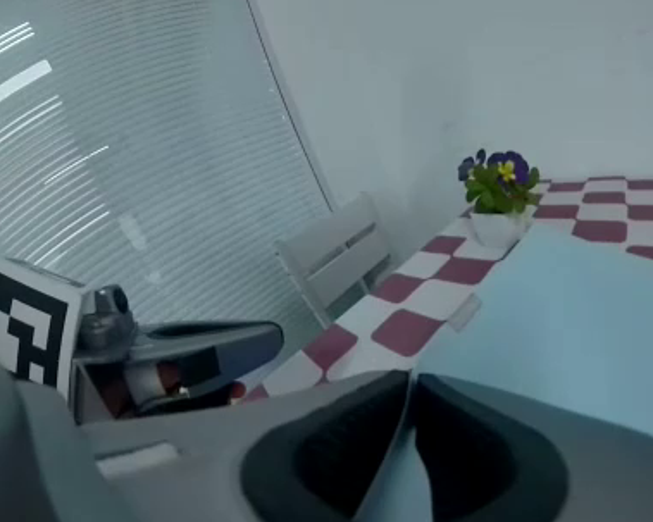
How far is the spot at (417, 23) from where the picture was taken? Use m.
~0.528 metres

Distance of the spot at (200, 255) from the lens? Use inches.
~27.7 inches

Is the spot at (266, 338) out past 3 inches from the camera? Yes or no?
yes

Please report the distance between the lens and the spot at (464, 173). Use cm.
~32.4 centimetres

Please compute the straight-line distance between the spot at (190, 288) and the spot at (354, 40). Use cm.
~90.2 centimetres

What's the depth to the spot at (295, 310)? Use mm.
~823 millimetres

